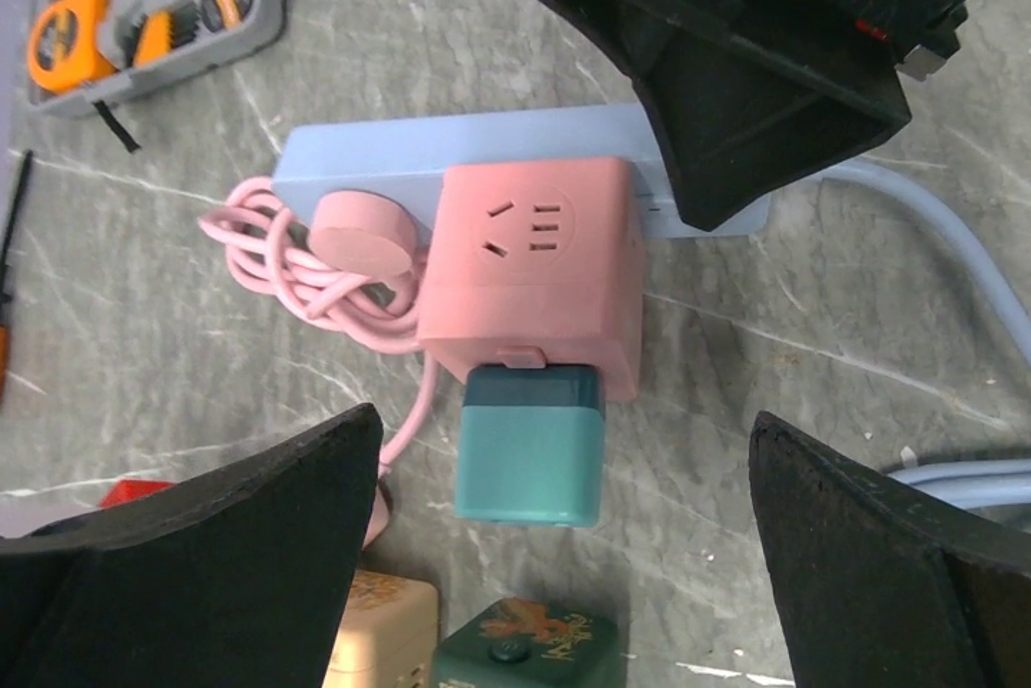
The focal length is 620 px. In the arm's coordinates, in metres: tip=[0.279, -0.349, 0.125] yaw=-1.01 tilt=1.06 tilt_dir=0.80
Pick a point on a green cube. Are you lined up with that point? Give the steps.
Green cube: pixel (529, 645)
Spot straight below the gripper: (607, 421)
Gap right in the picture ~ -0.046 m
Gap up in the picture ~ -0.080 m
Picture right, in the arm's axes = (cos(yaw), sin(yaw)) = (cos(-1.01), sin(-1.01)) = (0.532, -0.847)
Picture up, in the arm's axes = (-sin(yaw), cos(yaw)) = (0.847, 0.532)
Move = gap right * picture right + gap up * picture up = -0.046 * (0.532, -0.847) + (-0.080) * (0.847, 0.532) = (-0.092, -0.004) m
Target = tip + move = (0.279, -0.349) + (-0.092, -0.004) = (0.187, -0.353) m
Distance to move = sqrt((-0.092)**2 + (-0.004)**2) = 0.092 m
Lined up (within 0.02 m)? 0.092 >= 0.02, so no
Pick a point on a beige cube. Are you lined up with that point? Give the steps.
Beige cube: pixel (385, 631)
Spot straight below the gripper: (607, 421)
Gap right in the picture ~ -0.111 m
Gap up in the picture ~ -0.084 m
Picture right, in the arm's axes = (cos(yaw), sin(yaw)) = (cos(-1.01), sin(-1.01)) = (0.532, -0.847)
Picture up, in the arm's axes = (-sin(yaw), cos(yaw)) = (0.847, 0.532)
Move = gap right * picture right + gap up * picture up = -0.111 * (0.532, -0.847) + (-0.084) * (0.847, 0.532) = (-0.130, 0.049) m
Target = tip + move = (0.279, -0.349) + (-0.130, 0.049) = (0.149, -0.300) m
Distance to move = sqrt((-0.130)**2 + 0.049**2) = 0.139 m
Lined up (within 0.02 m)? 0.139 >= 0.02, so no
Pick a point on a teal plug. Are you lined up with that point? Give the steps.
Teal plug: pixel (531, 445)
Spot straight below the gripper: (607, 421)
Gap right in the picture ~ -0.020 m
Gap up in the picture ~ -0.007 m
Picture right, in the arm's axes = (cos(yaw), sin(yaw)) = (cos(-1.01), sin(-1.01)) = (0.532, -0.847)
Picture up, in the arm's axes = (-sin(yaw), cos(yaw)) = (0.847, 0.532)
Move = gap right * picture right + gap up * picture up = -0.020 * (0.532, -0.847) + (-0.007) * (0.847, 0.532) = (-0.017, 0.013) m
Target = tip + move = (0.279, -0.349) + (-0.017, 0.013) = (0.262, -0.336) m
Distance to move = sqrt((-0.017)**2 + 0.013**2) = 0.021 m
Lined up (within 0.02 m)? 0.021 >= 0.02, so no
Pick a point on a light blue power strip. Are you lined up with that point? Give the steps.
Light blue power strip: pixel (364, 151)
Spot straight below the gripper: (607, 421)
Gap right in the picture ~ -0.088 m
Gap up in the picture ~ 0.092 m
Picture right, in the arm's axes = (cos(yaw), sin(yaw)) = (cos(-1.01), sin(-1.01)) = (0.532, -0.847)
Picture up, in the arm's axes = (-sin(yaw), cos(yaw)) = (0.847, 0.532)
Move = gap right * picture right + gap up * picture up = -0.088 * (0.532, -0.847) + 0.092 * (0.847, 0.532) = (0.031, 0.123) m
Target = tip + move = (0.279, -0.349) + (0.031, 0.123) = (0.310, -0.226) m
Distance to move = sqrt(0.031**2 + 0.123**2) = 0.127 m
Lined up (within 0.02 m)? 0.127 >= 0.02, so no
